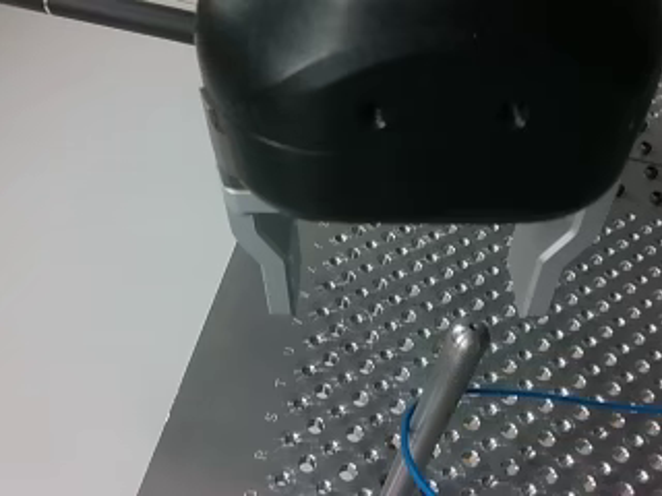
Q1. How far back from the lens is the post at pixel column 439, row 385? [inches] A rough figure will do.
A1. 7 inches

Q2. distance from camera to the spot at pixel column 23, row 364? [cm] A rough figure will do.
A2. 34 centimetres

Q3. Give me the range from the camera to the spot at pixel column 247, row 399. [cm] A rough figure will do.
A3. 32 centimetres

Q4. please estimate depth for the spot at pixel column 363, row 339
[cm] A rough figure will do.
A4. 35 centimetres

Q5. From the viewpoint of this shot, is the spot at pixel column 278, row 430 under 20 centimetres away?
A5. Nope

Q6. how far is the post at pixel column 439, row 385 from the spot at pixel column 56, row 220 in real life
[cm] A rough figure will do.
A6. 32 centimetres

